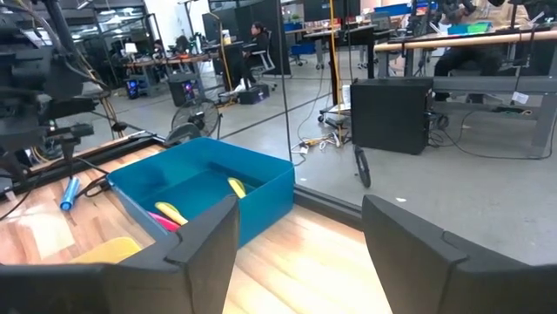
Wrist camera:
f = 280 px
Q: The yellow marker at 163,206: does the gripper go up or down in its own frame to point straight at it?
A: down
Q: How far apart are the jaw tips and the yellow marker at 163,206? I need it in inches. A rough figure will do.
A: 15
